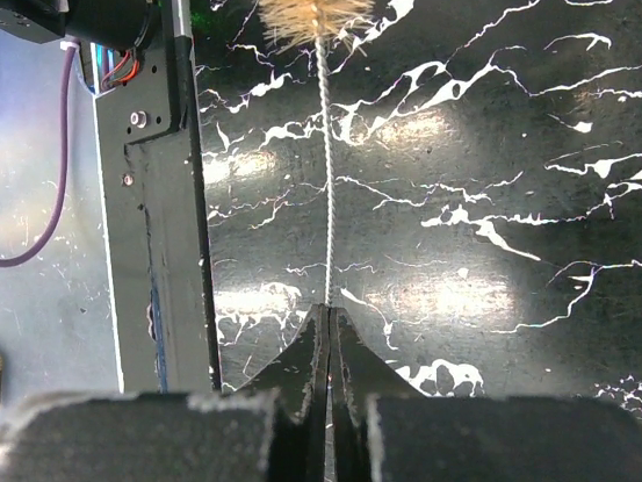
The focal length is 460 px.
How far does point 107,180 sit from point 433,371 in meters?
0.334

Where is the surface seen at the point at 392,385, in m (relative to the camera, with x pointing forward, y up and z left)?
(0.084, -0.027, -0.014)

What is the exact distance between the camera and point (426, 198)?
254 millimetres

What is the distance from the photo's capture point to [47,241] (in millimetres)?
490

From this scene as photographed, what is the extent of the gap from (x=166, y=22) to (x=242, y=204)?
16.0 cm

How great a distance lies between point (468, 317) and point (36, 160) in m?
0.479

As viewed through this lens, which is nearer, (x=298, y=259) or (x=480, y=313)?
(x=480, y=313)

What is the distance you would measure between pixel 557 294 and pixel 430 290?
0.066 m

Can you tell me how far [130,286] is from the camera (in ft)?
1.341

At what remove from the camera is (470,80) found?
0.779 feet

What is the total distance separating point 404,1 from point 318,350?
22.4 cm

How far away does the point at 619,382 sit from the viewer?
8.02 inches

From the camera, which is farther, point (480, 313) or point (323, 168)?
point (323, 168)

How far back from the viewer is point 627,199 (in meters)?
0.200

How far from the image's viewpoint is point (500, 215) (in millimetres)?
232

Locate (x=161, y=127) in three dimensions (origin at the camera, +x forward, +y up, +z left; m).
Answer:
(0.366, 0.090, 0.126)

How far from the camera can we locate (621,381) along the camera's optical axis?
0.203 meters

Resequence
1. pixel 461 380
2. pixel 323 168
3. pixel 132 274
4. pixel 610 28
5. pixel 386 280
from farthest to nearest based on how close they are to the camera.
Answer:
pixel 132 274 → pixel 323 168 → pixel 386 280 → pixel 461 380 → pixel 610 28

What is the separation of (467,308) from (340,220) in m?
0.094

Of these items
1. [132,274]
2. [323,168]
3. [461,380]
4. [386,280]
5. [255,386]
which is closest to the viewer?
[255,386]

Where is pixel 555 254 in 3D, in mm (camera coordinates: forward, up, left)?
(218, -7, -115)

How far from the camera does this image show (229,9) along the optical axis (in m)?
0.332

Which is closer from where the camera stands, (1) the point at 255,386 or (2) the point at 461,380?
(1) the point at 255,386
